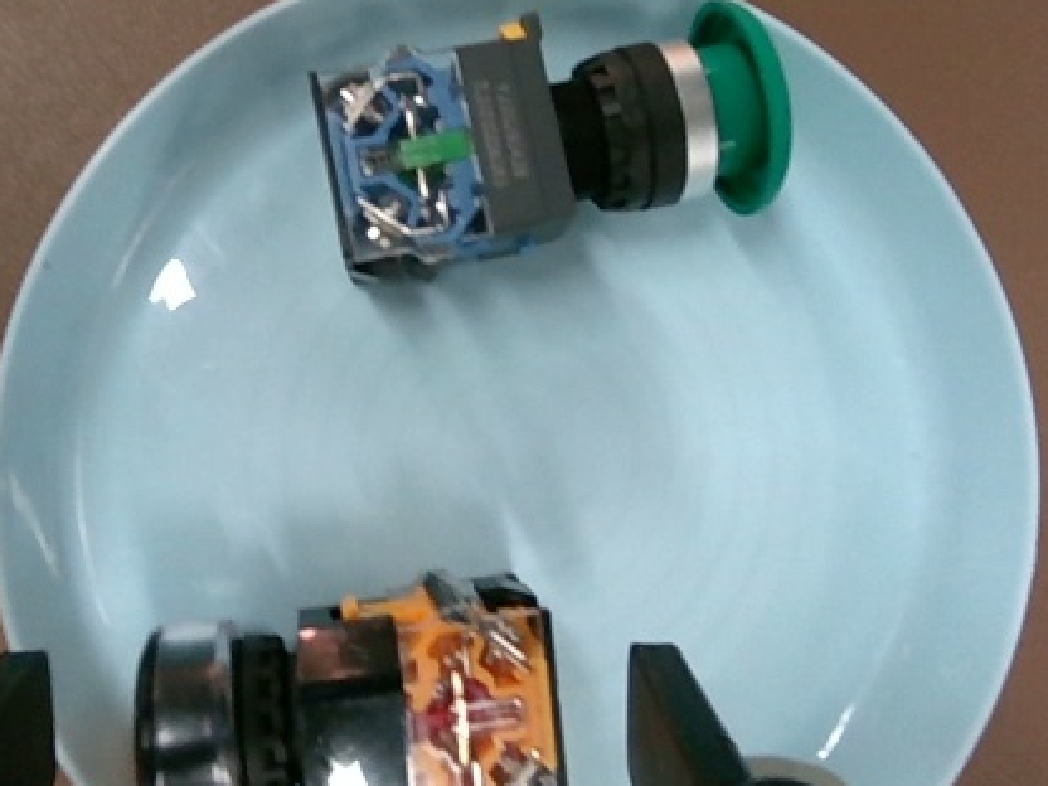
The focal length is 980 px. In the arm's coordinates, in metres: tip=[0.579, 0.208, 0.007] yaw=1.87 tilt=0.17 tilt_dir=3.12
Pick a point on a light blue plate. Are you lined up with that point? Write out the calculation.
Light blue plate: pixel (741, 439)
Where the gripper would land: (344, 667)
Offset right in the image ~ 0.077 m
Offset up in the image ~ 0.035 m
Image right, in the arm's axes = (cos(yaw), sin(yaw)) = (cos(1.87), sin(1.87)) = (-0.295, 0.956)
Image up, in the arm's axes = (-sin(yaw), cos(yaw)) = (-0.956, -0.295)
Move = offset right * image right + offset up * image up = 0.077 * (-0.295, 0.956) + 0.035 * (-0.956, -0.295) = (-0.056, 0.063) m
Target = tip + move = (0.579, 0.208) + (-0.056, 0.063) = (0.523, 0.271) m
Length of the move = sqrt((-0.056)**2 + 0.063**2) = 0.084 m
Lined up (within 0.02 m)? 0.084 >= 0.02, so no
